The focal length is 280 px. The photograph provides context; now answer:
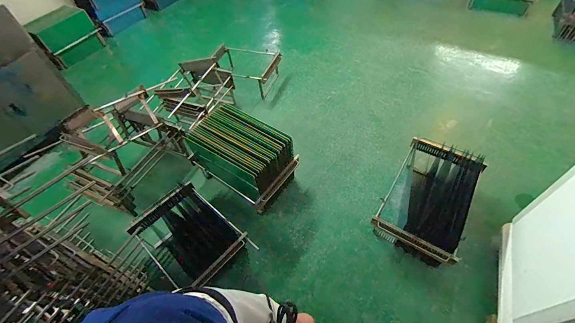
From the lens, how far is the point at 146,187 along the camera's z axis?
6.294 feet

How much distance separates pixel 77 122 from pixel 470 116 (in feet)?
9.613

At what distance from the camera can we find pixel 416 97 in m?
2.589

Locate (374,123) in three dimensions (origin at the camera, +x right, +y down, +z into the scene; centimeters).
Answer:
(74.4, -32.5, 237.4)

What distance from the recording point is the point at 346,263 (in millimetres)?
1596

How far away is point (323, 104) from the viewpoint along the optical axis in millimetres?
2514

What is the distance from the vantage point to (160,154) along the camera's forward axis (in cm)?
192.8

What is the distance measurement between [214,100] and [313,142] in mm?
892

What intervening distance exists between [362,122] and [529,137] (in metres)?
1.315

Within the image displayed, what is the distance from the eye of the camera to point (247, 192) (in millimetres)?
2017

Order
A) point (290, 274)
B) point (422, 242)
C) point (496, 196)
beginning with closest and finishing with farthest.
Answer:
point (422, 242) → point (290, 274) → point (496, 196)

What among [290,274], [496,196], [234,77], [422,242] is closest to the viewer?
[422,242]

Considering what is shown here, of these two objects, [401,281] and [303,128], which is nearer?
[401,281]

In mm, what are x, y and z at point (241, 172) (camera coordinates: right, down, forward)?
(-330, 79, 1975)

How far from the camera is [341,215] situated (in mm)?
1817

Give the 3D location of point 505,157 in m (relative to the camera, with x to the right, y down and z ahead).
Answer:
(1.648, -0.032, 2.087)

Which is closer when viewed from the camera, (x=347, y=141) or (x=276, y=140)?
(x=276, y=140)

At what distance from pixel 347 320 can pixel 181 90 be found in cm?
206.0

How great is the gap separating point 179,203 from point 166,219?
0.122 metres

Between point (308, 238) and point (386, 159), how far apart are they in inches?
34.84

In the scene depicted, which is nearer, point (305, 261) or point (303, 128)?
point (305, 261)

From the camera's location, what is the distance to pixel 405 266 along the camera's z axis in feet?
5.166

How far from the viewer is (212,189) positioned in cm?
203.3
